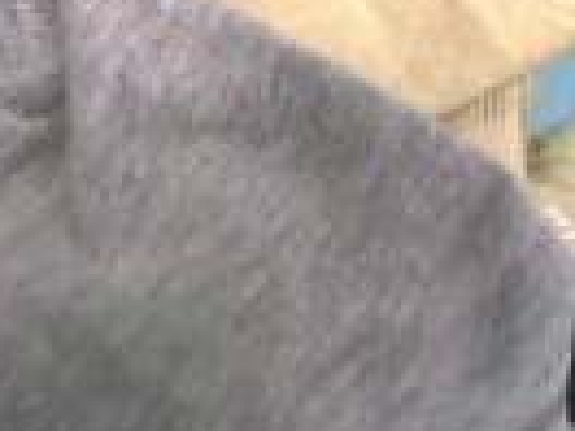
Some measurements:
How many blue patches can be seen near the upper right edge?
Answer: One
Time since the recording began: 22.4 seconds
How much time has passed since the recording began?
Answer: 22.4 seconds
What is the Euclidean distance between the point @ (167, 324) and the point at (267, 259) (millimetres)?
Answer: distance from the point @ (167, 324) to the point at (267, 259) is roughly 14 millimeters
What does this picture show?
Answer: A blurry close-up of heathered grey fabric, with some tan material and a bit of blue behind it at the upper right.
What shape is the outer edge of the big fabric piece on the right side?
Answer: Rounded, sloping downward
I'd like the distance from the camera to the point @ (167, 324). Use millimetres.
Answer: In this image, the depth of the point @ (167, 324) is roughly 110 millimeters.
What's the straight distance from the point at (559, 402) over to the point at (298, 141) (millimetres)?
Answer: A straight line from the point at (559, 402) to the point at (298, 141) would be 48 millimeters long.
